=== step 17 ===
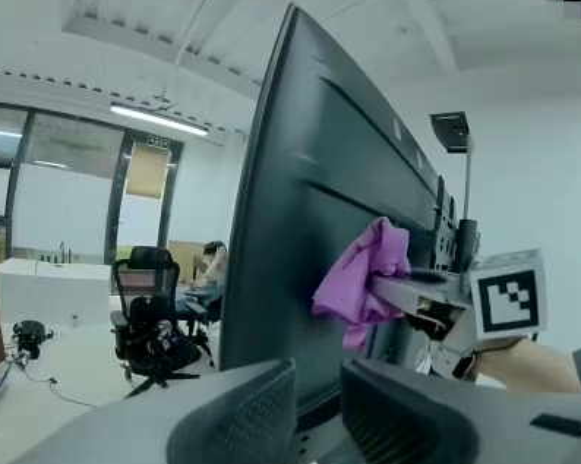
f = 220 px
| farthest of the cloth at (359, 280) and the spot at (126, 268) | The spot at (126, 268) |
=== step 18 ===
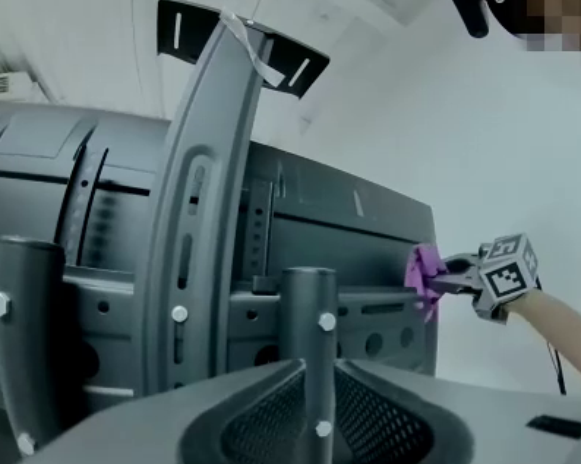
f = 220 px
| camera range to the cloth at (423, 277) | 1.1 feet |
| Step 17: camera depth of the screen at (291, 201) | 0.9 feet |
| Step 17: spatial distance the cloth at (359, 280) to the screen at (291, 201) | 0.4 feet |
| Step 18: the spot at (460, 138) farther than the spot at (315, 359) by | 1.5 feet |
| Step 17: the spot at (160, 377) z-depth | 4.5 feet |
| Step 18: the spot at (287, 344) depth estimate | 0.6 feet |
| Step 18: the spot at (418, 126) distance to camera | 2.7 feet |
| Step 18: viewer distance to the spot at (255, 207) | 0.9 feet |
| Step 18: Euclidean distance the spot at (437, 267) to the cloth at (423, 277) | 0.1 feet |
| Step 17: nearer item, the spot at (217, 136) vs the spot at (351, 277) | The spot at (351, 277) |
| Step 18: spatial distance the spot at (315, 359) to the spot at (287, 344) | 0.1 feet |
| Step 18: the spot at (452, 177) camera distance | 2.1 feet |
